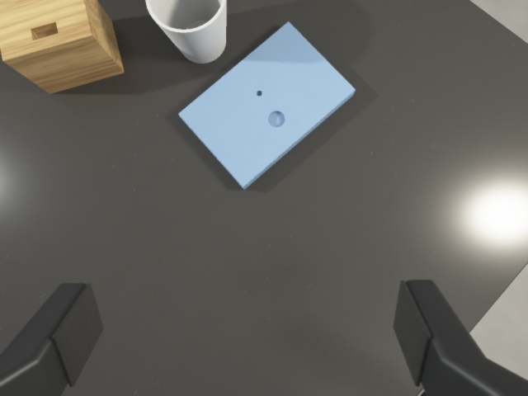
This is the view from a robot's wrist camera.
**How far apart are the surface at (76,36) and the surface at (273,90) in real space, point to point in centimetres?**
20

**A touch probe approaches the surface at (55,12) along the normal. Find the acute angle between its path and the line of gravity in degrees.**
0

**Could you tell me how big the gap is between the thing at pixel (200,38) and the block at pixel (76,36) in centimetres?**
6

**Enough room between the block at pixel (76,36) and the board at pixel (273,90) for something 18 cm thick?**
Nope

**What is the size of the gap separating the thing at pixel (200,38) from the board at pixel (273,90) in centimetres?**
3

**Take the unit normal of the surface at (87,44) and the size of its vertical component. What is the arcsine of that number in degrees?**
0

